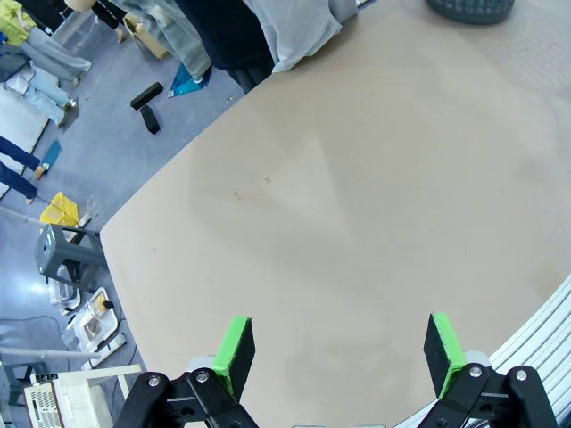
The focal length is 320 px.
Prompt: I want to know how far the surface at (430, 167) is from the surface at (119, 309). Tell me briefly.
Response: My estimate is 1.73 m.

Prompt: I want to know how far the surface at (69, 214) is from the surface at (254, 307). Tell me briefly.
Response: My estimate is 2.16 m.

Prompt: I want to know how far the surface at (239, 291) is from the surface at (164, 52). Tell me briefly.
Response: My estimate is 2.42 m.

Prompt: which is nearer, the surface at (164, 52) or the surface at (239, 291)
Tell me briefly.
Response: The surface at (239, 291), by the look of it.

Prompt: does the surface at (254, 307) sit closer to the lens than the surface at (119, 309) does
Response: Yep.

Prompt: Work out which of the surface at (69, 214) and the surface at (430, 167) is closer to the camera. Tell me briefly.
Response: It's the surface at (430, 167).

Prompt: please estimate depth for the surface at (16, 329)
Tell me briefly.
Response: Somewhere near 2.08 m.

